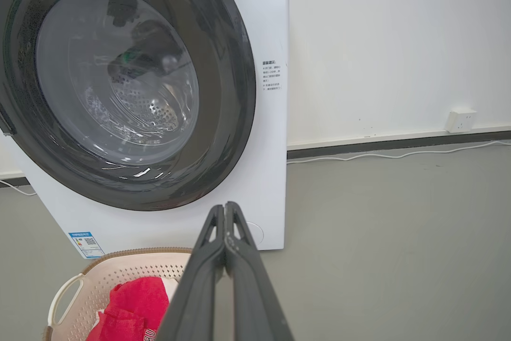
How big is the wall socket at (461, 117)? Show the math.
Actual size ≈ 10.7 cm
Edge pixels: (456, 132), (465, 108)
Apparent size = √((465 − 456)² + (132 − 108)²) = 26 px
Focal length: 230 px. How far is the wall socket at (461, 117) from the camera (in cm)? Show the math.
Distance from the camera = focal length × actual size / apparent size = 230 × 10.7 / 26 = 94.7 cm
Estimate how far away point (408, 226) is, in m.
0.688
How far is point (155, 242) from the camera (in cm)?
65.5
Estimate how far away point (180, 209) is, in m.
0.580
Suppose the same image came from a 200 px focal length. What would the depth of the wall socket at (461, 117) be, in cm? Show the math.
Distance from the camera = focal length × actual size / apparent size = 200 × 10.7 / 26 = 82.3 cm
